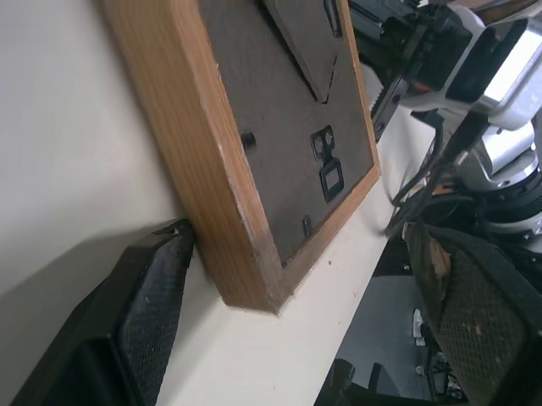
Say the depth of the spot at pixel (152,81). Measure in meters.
0.085
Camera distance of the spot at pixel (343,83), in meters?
0.154
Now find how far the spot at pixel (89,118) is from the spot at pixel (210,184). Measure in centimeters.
3.4
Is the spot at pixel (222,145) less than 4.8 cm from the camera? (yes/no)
no
